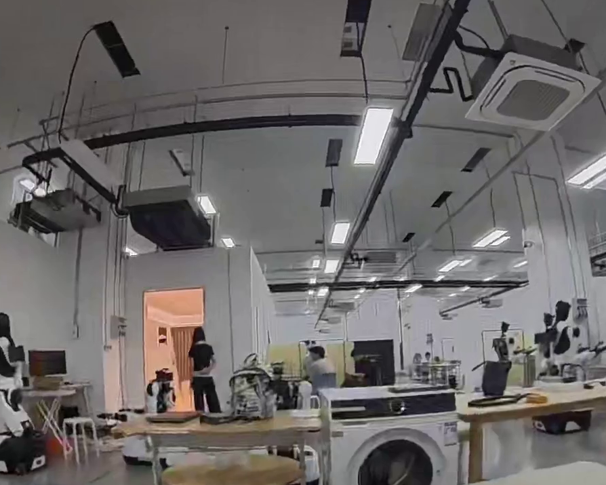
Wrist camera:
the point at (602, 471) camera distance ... 89.4 cm
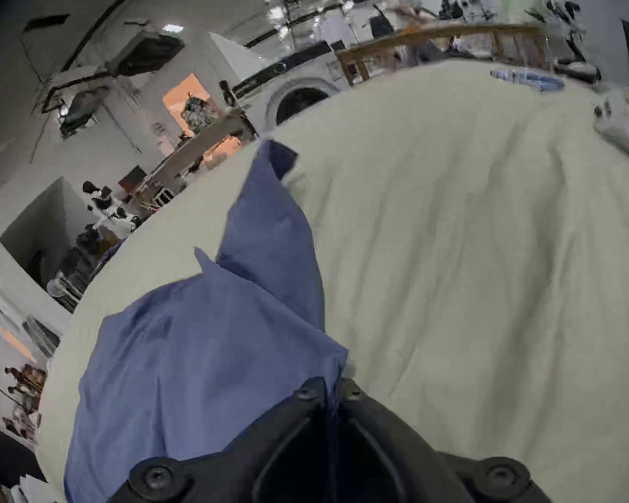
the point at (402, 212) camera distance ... 18.3 cm
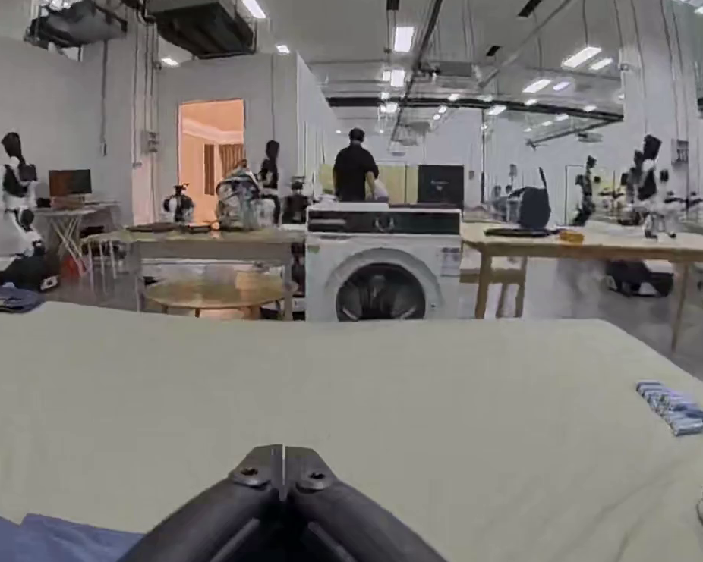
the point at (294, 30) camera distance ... 804.0 cm
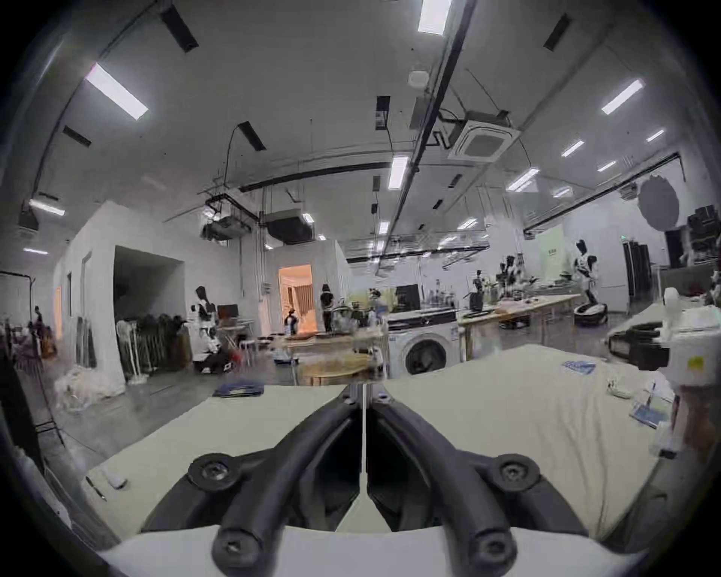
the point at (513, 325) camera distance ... 364.1 cm
